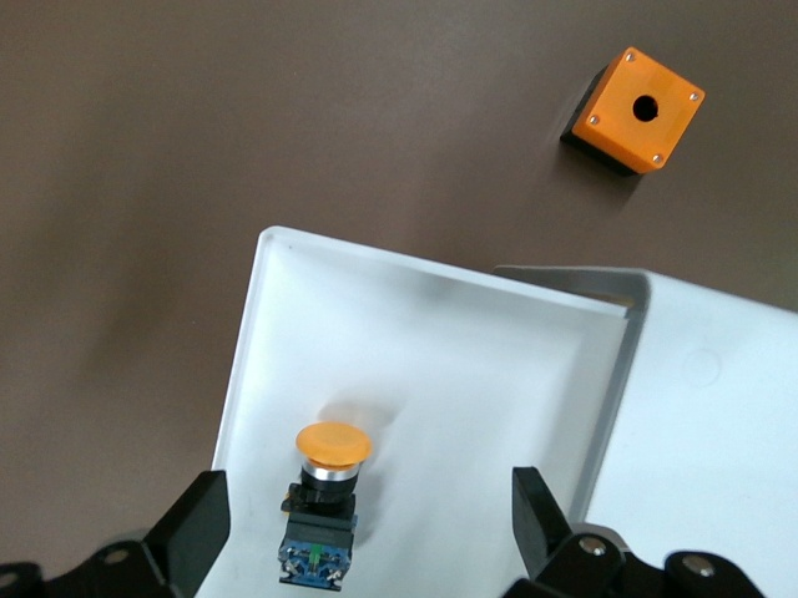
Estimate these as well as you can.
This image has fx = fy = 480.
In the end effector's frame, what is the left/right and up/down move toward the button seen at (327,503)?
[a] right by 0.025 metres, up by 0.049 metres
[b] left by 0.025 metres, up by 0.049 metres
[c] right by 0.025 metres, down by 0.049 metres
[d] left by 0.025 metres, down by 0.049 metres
d
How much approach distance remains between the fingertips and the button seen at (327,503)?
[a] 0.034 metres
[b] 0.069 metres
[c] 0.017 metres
b
